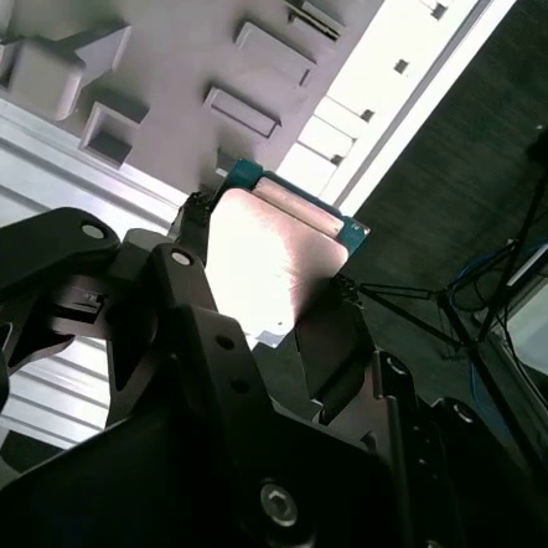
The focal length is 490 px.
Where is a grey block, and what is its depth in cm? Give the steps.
Position in the image: (264, 48)
Opposite edges: (238, 32), (307, 75)
Size in pixels = sqrt((307 - 238)^2 + (75 - 32)^2) = 81 px
True size ≈ 5.5 cm
Depth = focal length * true size / size in pixels = 490 * 5.5 / 81 = 33.3 cm
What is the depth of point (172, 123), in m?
0.372
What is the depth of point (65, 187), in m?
0.413
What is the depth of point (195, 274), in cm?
10.5
